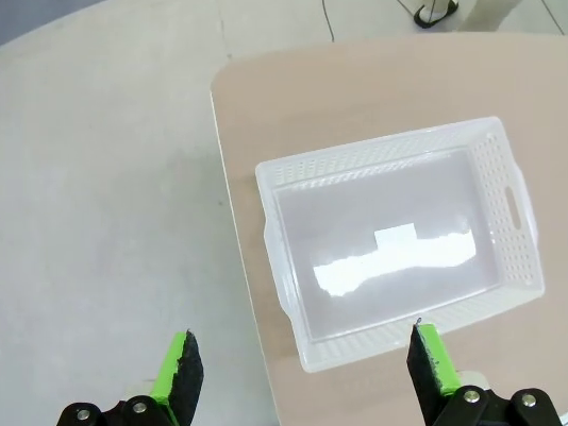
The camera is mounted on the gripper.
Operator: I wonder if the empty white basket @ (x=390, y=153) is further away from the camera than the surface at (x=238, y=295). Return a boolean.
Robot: False
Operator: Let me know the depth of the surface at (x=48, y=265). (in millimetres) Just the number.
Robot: 1321
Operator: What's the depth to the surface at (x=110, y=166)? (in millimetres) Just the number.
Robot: 1369
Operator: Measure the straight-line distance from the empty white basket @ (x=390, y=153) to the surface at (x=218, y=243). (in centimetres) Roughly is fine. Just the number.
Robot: 99
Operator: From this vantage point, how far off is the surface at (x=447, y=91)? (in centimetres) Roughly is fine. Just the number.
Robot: 47
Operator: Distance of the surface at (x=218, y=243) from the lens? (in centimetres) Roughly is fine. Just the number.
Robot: 134
